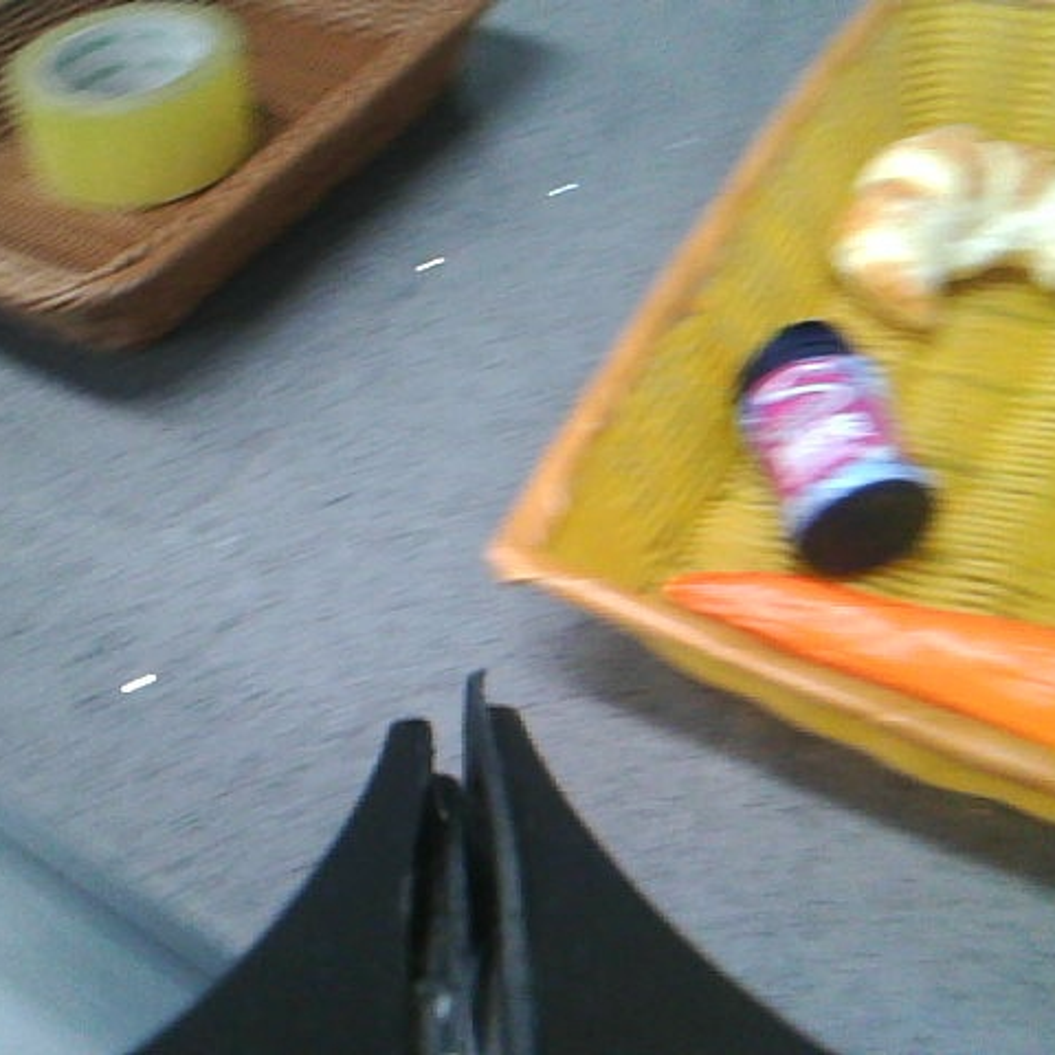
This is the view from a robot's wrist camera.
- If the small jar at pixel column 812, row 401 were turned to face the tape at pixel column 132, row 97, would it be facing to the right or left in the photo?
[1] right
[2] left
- [2]
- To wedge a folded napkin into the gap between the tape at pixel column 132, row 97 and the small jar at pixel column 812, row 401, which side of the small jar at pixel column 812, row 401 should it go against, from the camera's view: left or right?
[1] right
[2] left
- [2]
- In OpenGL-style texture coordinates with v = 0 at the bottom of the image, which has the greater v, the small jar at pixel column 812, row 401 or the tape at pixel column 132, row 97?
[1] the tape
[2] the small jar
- [1]
